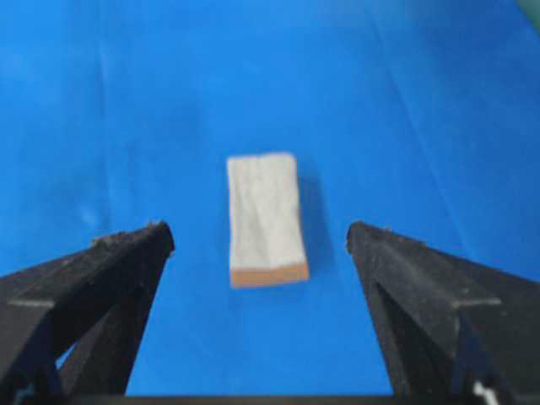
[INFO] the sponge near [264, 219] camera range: 428 mm.
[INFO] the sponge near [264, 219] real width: 54 mm.
